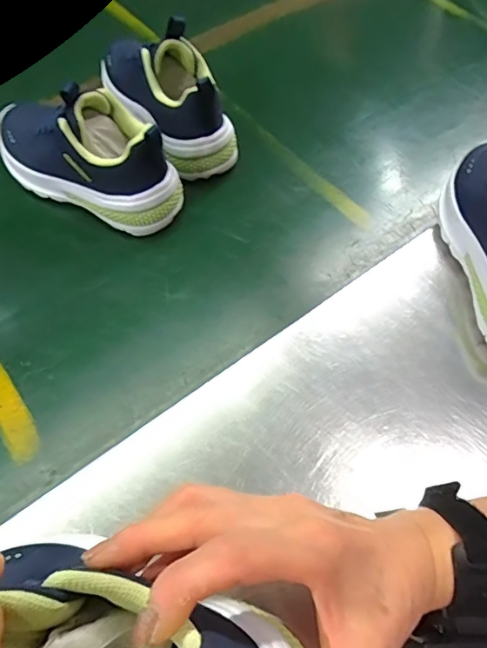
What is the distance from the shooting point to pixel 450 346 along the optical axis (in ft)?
1.232

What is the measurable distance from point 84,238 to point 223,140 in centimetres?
15.9

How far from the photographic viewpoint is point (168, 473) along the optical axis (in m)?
0.319

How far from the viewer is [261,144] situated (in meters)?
0.517

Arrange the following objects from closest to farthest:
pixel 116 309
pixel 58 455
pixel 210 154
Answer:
pixel 58 455 < pixel 116 309 < pixel 210 154

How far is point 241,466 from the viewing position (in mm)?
322

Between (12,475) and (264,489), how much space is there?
17.8cm

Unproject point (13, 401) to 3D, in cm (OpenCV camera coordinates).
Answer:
(-17.6, 5.9, 37.9)

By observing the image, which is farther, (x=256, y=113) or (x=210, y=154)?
(x=256, y=113)

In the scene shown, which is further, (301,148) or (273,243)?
(301,148)

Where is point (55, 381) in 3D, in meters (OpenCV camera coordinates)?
(-0.147, 0.045, 0.388)

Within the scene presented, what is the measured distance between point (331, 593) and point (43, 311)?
1.065ft

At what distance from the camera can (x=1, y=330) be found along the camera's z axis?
41.0 centimetres

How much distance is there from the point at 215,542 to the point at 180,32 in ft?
1.371

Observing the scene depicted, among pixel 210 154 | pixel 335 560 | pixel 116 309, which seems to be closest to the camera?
pixel 335 560

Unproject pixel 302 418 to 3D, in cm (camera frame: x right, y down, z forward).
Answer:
(4.0, 6.5, 34.1)

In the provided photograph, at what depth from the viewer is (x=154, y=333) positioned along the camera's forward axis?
408 mm

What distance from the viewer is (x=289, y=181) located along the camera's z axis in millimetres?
499

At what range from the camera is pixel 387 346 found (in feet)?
1.210

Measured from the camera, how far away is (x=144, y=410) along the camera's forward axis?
0.375 metres

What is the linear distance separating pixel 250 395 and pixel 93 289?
6.93 inches

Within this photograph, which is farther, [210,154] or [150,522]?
[210,154]

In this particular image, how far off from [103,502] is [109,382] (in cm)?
10.2
